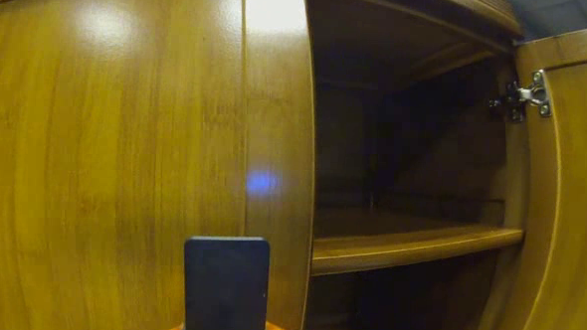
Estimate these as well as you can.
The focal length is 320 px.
> Of the wooden shelf at x=407, y=247 and the point at x=345, y=149, which is a longer way from the camera?
the point at x=345, y=149
> What is the depth value of the point at x=63, y=259? Round it.
approx. 14 centimeters
> Taking depth into account, what's the distance between the point at x=214, y=106 and the point at x=217, y=171? Round it.
approx. 4 centimeters
> Find the depth of the point at x=217, y=171. Round it.
approx. 17 centimeters
> Is the camera more than 60 centimeters away from the point at x=324, y=11? Write 1 for yes and 0 for no.
0
> the point at x=242, y=319 further from lens than the point at x=214, y=106
Write 1 for yes and 0 for no.
0
> Could you tell me how far apart the point at x=242, y=319 and the wooden shelf at x=407, y=247 really are? Round it.
approx. 16 centimeters
> Camera-to-point at x=52, y=171 range? Round it.
approx. 15 centimeters
